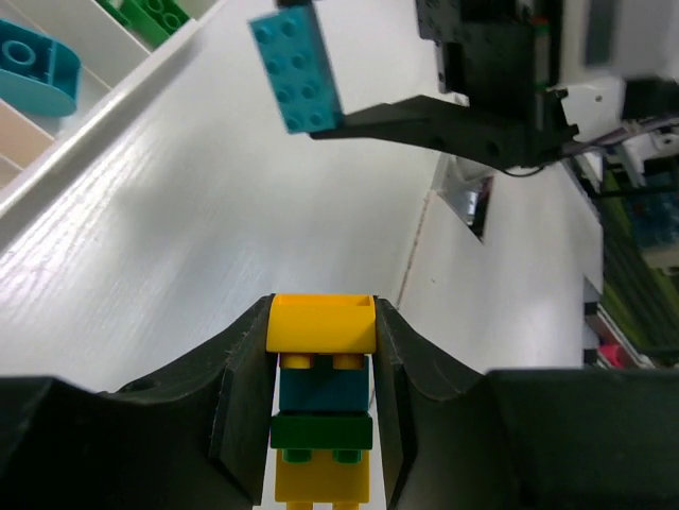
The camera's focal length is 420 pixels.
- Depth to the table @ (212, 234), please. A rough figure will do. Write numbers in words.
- thirteen inches
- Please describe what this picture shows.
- The picture shows a close view over a pale, shiny surface, with a black gripper in the foreground holding a stack of toy bricks, another dark gripper at the upper right holding a light blue brick, and a compartmented container of bricks at the upper left.
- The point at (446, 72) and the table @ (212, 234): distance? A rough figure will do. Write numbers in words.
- eight inches
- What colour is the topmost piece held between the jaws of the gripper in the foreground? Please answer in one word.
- Yellow
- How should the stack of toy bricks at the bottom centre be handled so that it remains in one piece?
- Hold it with gentle, even pressure and avoid twisting or bending it, so that the bricks do not separate.
